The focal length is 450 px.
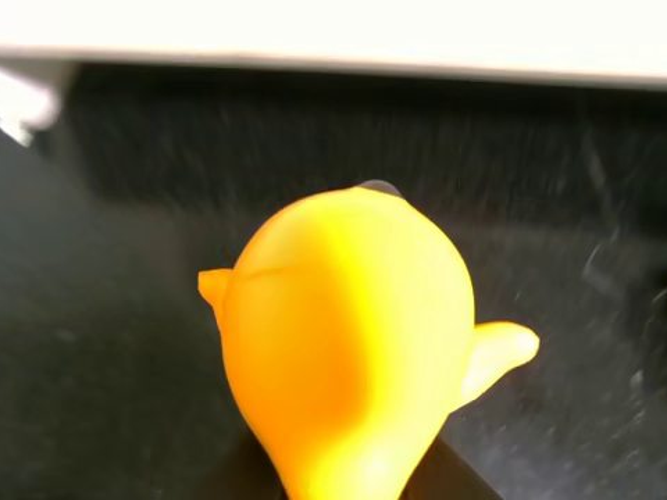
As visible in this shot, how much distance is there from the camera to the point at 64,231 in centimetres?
28.0

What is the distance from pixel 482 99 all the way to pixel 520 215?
9.4cm

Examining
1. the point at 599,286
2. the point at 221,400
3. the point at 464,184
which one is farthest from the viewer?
the point at 464,184

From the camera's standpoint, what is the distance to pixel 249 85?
32.8 centimetres

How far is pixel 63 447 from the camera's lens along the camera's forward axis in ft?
0.73

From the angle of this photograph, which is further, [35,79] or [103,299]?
[35,79]

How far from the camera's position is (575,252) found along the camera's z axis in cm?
26.2

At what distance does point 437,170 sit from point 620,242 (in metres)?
0.11

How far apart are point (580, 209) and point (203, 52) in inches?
9.13

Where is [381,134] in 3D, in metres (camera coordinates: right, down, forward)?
(0.032, -0.078, 0.305)

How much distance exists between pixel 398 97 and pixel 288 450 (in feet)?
0.95

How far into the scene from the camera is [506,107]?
31.2 cm

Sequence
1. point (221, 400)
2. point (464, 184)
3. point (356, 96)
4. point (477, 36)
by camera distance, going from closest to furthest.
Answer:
point (477, 36) → point (221, 400) → point (464, 184) → point (356, 96)

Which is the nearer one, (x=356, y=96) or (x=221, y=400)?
(x=221, y=400)

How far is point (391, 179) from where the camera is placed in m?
0.29

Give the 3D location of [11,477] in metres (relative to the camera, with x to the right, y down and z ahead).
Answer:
(-0.160, 0.113, 0.216)

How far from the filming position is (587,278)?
0.26 metres

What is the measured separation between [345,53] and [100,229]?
184 millimetres

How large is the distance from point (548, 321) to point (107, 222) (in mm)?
267

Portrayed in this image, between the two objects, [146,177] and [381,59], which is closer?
[381,59]

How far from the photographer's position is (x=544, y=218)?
0.896 feet

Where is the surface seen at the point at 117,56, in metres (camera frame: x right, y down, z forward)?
(-0.112, -0.101, 0.229)

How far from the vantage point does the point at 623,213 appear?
273 millimetres
